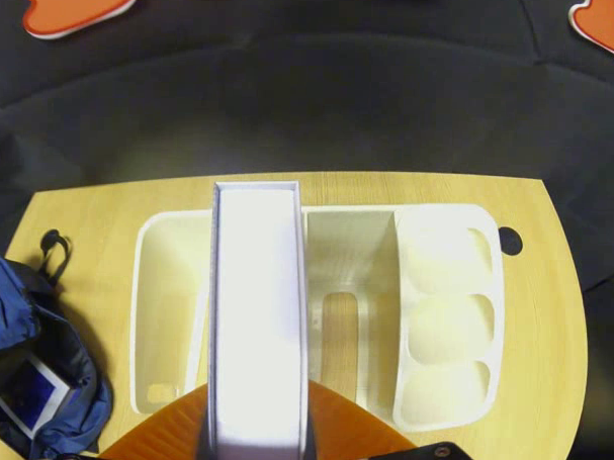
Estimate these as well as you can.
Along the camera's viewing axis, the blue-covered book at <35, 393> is 291 mm out.
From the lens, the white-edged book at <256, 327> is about 100 mm away.
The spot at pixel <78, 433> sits 286 mm from the camera.
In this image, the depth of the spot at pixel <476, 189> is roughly 520 mm.
